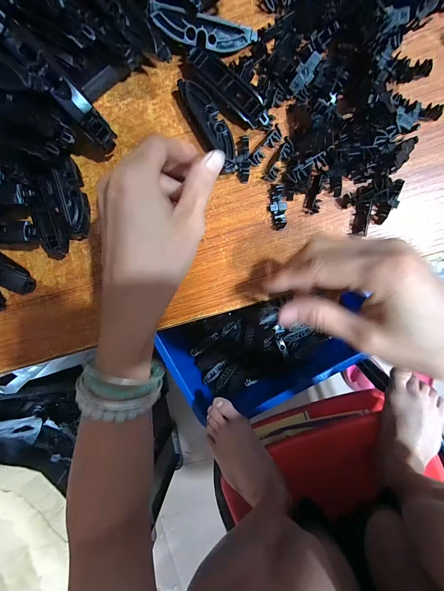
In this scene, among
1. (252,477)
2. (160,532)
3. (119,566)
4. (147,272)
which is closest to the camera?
(147,272)

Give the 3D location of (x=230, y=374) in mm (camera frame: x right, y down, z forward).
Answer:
(18, 175, 604)

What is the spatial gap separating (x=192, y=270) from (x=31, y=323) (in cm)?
15.6

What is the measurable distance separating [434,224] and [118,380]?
0.266m

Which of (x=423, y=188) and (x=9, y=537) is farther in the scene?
(x=9, y=537)

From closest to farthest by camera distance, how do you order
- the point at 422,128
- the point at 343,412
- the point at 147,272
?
the point at 147,272 → the point at 422,128 → the point at 343,412

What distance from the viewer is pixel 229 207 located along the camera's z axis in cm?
22.9

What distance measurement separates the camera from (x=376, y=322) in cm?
14.6

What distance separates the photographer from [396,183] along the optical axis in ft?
0.678

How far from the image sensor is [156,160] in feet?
0.520

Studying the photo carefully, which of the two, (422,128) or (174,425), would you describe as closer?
(422,128)

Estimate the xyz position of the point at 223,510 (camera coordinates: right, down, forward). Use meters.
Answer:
(0.002, 0.363, 0.459)

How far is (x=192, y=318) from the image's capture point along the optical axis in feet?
0.776

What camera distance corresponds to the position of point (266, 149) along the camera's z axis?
0.723 ft

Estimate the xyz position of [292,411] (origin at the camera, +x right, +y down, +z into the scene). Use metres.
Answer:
(0.141, 0.233, 0.542)

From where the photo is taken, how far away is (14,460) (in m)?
0.625

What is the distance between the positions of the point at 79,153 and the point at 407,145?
264mm

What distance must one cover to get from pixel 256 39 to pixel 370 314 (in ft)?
0.740

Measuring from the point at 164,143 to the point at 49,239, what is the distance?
13.2 cm

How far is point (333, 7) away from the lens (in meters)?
0.195

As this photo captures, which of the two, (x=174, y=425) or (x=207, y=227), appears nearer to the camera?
(x=207, y=227)

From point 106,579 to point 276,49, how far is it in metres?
0.403

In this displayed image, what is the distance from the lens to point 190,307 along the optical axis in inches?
9.31
